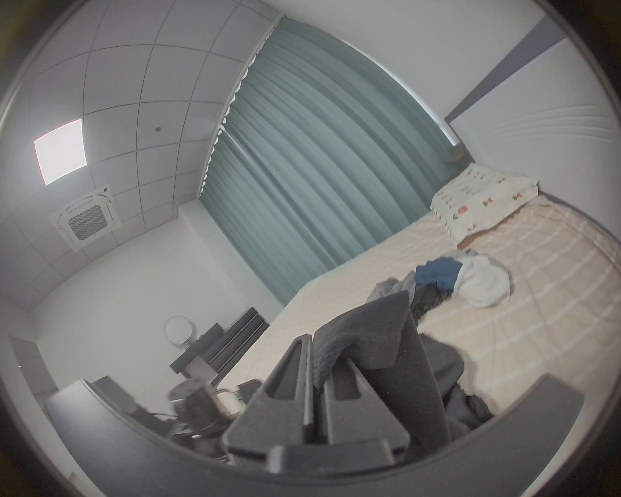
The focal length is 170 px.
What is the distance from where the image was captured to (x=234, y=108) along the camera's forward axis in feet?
5.55

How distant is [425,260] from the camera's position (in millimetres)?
665

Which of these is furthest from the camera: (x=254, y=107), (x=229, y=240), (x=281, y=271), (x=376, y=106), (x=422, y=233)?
(x=229, y=240)

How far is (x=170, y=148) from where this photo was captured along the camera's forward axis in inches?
63.00

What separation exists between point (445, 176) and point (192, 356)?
3.65m

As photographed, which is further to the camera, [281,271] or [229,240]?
[229,240]

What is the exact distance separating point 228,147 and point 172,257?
216.1 centimetres

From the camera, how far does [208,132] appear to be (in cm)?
188.8

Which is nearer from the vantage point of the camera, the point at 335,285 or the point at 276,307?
the point at 335,285

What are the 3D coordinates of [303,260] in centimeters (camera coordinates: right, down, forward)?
(-9.3, 16.9, 233.4)

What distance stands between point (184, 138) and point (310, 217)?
80.40 inches

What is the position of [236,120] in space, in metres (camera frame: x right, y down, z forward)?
(-0.964, -1.697, 1.767)

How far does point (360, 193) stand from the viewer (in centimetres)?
154.6

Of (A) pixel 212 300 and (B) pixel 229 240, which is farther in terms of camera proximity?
(B) pixel 229 240

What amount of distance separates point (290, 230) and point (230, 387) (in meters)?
1.79

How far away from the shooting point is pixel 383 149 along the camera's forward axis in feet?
4.13

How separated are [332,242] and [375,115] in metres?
1.38

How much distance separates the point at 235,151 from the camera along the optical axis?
6.599ft

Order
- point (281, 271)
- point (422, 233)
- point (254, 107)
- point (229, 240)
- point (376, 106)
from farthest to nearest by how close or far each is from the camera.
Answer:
point (229, 240) > point (281, 271) > point (254, 107) > point (376, 106) > point (422, 233)

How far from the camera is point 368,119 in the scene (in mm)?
1192

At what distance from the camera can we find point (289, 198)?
196.8 cm

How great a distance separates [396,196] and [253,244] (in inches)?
88.14

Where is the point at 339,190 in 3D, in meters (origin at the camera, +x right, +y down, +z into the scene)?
(0.297, -0.591, 1.633)
